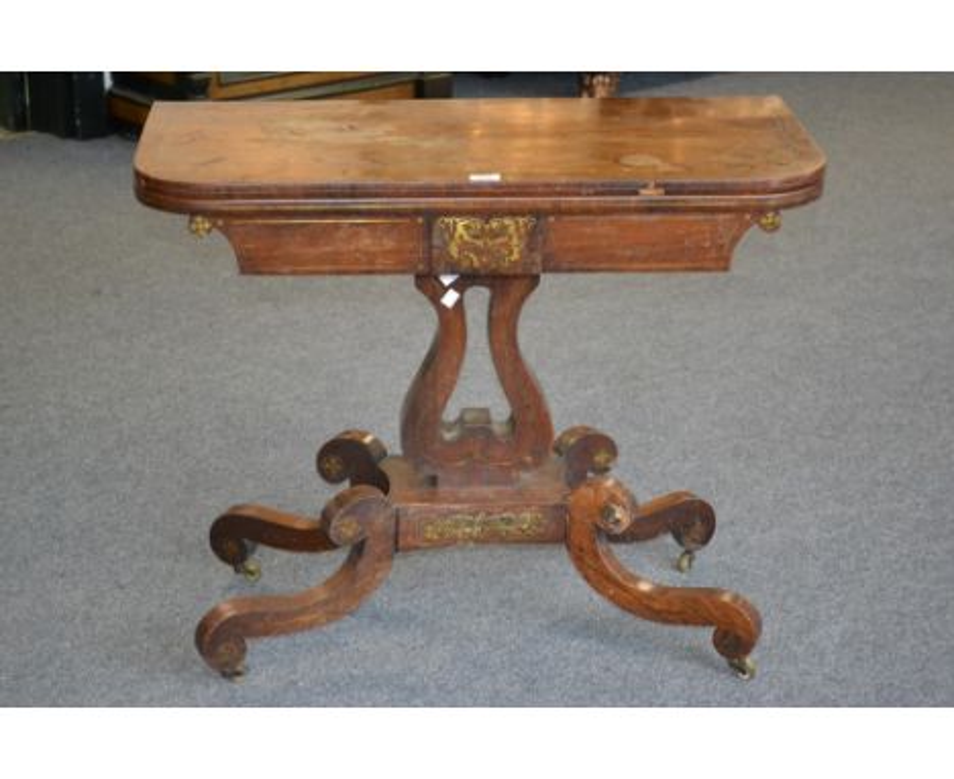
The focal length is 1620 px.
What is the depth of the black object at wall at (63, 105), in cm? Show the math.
Edge pixels: (27, 105), (107, 105)
True size ≈ 25.2 cm
Size in the image = 107 − 27 = 80 px
Depth = focal length × true size ÷ size in the image = 1620 × 25.2 ÷ 80 = 510.3 cm
